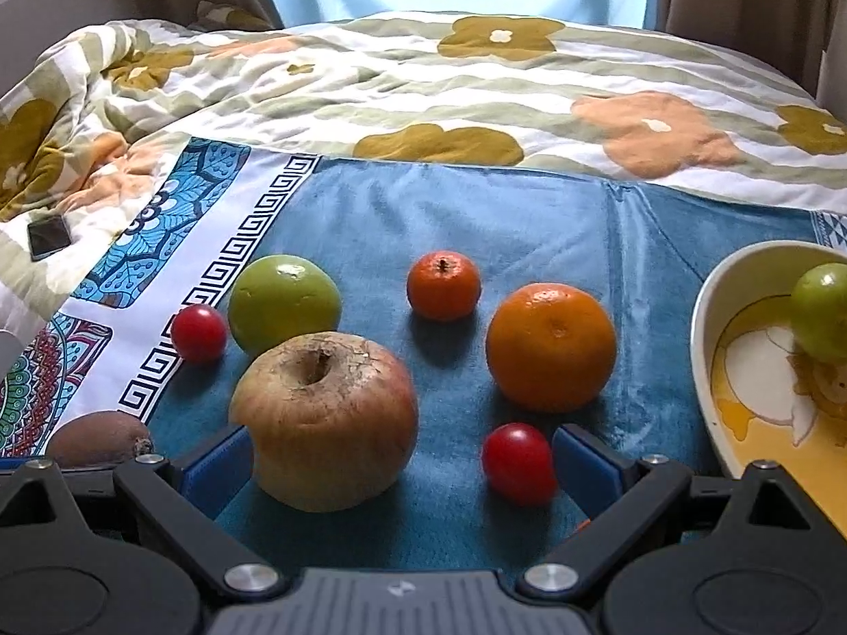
Considering the gripper fingers open to 2.3 cm, is the small mandarin narrow enough to fit between them?
Nope
what sideways direction should the green fruit at 833,313 move in to be centred in the image horizontally?
left
Horizontal position check: is the phone right or left of the wrinkled yellow-red apple at 323,418 in the image?
left
If the robot picked up the phone and carried it over to the wrinkled yellow-red apple at 323,418, would it move up or down in the image?
down
